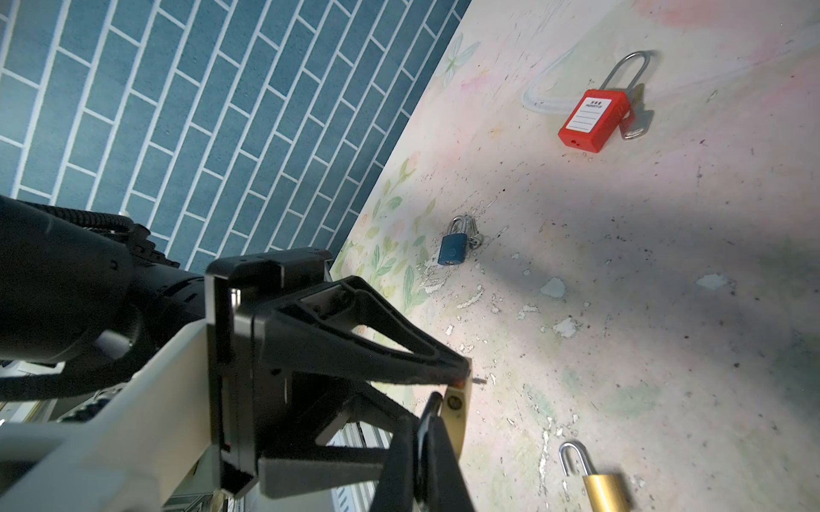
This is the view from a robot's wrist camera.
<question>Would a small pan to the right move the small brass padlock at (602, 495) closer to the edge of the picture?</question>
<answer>No</answer>
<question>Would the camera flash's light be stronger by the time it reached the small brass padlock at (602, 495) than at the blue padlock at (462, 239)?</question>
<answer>Yes</answer>
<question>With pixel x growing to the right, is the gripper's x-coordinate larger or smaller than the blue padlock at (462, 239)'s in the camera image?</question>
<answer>Smaller</answer>
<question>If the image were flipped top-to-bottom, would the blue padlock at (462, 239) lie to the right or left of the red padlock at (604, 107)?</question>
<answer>Left</answer>
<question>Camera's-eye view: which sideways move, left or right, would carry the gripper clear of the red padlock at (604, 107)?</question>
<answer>Left</answer>
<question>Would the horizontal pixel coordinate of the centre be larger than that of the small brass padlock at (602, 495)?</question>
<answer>No</answer>
